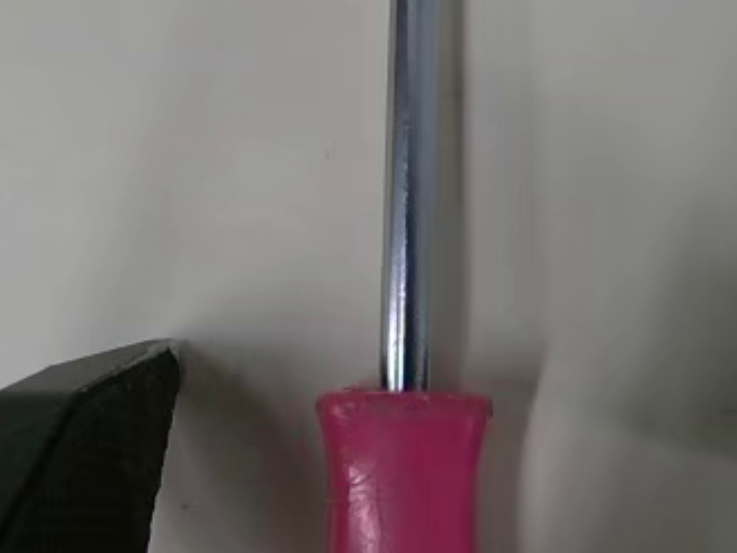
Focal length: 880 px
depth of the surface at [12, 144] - 4 inches
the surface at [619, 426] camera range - 4 inches
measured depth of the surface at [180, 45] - 4 inches
